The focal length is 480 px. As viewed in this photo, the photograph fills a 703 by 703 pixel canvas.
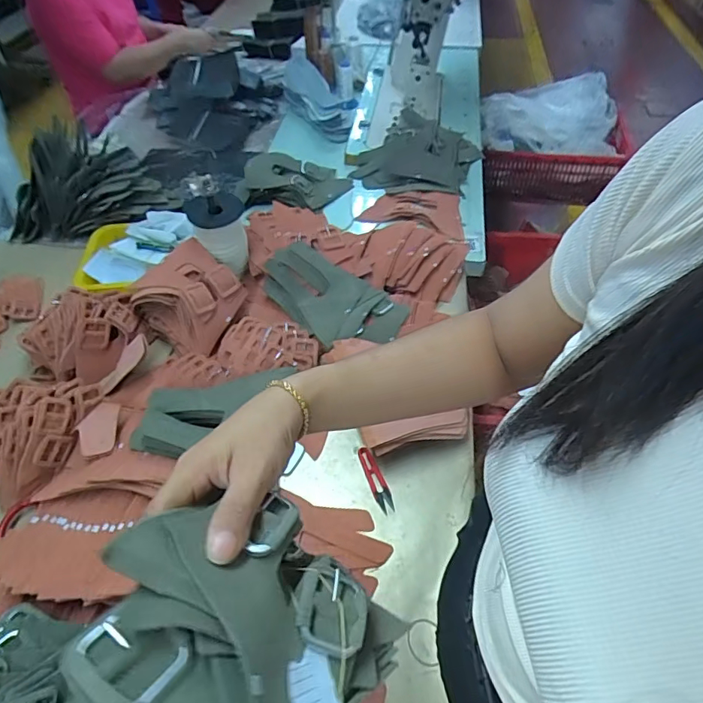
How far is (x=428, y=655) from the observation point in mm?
568

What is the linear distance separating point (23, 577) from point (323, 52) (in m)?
1.35

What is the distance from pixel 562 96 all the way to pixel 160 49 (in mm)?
1264

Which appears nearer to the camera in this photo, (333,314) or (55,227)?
(333,314)

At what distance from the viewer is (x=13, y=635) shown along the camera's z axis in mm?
482

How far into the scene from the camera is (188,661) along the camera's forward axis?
0.23 m

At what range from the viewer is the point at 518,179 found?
157.0cm

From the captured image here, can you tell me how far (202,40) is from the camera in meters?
1.52

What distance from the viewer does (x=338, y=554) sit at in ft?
2.08

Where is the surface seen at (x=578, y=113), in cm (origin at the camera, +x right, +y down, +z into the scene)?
(73.3, -76.6, 156.3)

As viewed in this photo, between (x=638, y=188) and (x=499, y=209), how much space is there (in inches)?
56.80

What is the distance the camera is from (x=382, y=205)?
3.492ft

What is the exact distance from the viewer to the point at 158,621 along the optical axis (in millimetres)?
224

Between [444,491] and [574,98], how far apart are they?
147.5 cm

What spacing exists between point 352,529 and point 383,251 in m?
0.51

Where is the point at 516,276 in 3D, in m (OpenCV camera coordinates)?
(0.455, -0.208, 1.337)

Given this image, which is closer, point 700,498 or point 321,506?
point 700,498

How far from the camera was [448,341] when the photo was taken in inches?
15.59

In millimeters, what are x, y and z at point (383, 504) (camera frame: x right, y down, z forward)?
(45, 217, 689)

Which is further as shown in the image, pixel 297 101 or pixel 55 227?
pixel 297 101

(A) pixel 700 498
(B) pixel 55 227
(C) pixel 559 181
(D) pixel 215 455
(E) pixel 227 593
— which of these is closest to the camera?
(A) pixel 700 498

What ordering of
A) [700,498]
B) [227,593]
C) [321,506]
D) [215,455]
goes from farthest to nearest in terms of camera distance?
[321,506] → [215,455] → [227,593] → [700,498]

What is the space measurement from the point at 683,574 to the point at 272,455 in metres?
0.21
